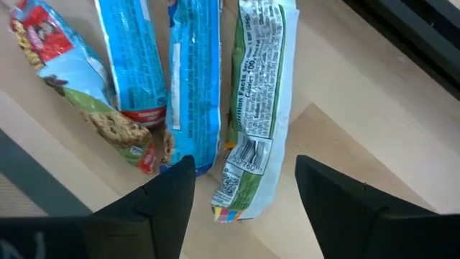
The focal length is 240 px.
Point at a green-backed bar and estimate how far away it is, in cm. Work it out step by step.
Location: (259, 93)
Edge pixels: (231, 107), (289, 115)
Span in pixels = sqrt((289 - 231)^2 + (115 - 107)^2) = 59 px
True span: about 3.1 cm
Distance from the camera = focal length * true span / span in pixels = 240 * 3.1 / 59 = 12.6 cm
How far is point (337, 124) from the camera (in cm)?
13.7
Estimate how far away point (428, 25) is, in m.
0.109
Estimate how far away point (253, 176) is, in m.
0.120
